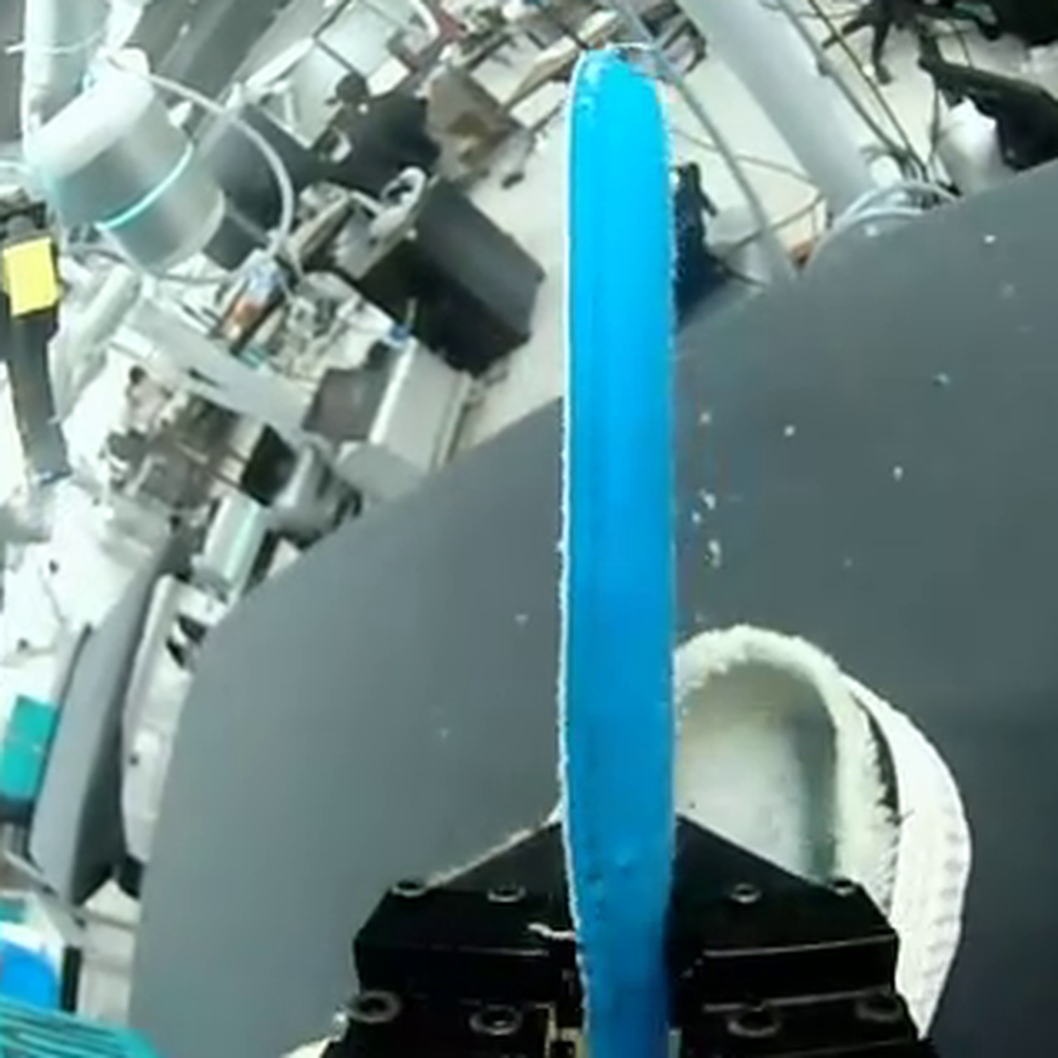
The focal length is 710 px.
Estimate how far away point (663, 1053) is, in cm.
8.2
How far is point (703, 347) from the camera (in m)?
0.275
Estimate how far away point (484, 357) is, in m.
2.154
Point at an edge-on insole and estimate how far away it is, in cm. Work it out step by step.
Pixel: (617, 527)
Edge pixels: (560, 673), (670, 673)
Apparent size = 670 - 560 = 110 px
True size ~ 1.2 cm
Distance = focal length * true size / apparent size = 710 * 1.2 / 110 = 7.7 cm
